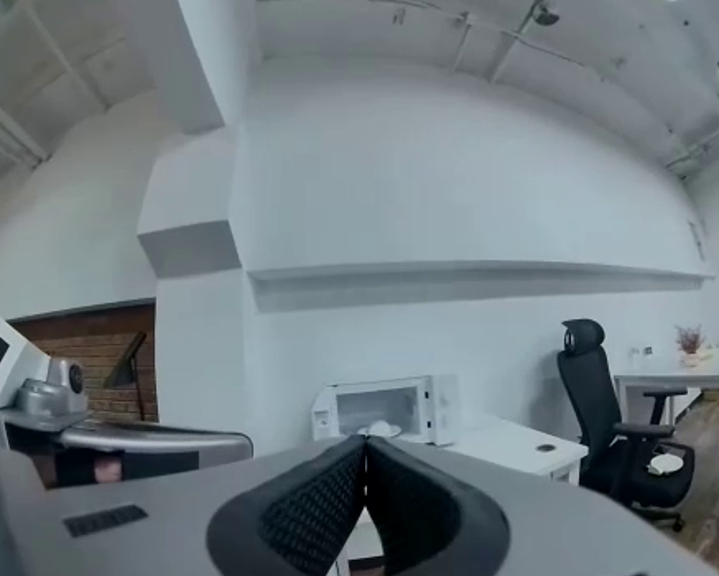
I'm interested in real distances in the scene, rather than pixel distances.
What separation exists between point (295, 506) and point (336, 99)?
1646mm

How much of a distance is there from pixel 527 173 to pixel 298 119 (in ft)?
4.34

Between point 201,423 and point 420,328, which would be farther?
point 420,328

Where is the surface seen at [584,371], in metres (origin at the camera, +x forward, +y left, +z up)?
(0.868, -1.055, -0.373)

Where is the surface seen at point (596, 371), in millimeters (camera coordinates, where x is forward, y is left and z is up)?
(880, -1161, -388)

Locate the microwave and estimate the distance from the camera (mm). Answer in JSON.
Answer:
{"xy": [384, 407], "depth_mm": 960}

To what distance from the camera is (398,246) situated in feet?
3.40

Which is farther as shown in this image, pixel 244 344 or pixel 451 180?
pixel 451 180

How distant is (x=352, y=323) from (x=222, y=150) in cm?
93.0

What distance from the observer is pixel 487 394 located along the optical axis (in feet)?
3.43

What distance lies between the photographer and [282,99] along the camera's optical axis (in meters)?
1.22

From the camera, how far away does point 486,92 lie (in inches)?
56.87

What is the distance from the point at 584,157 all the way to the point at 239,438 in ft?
8.13

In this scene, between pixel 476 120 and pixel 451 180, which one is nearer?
pixel 451 180

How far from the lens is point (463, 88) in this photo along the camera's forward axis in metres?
1.42

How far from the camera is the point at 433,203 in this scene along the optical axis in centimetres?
110.9

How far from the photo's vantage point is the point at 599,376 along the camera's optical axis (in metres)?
0.87

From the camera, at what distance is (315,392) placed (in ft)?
3.31
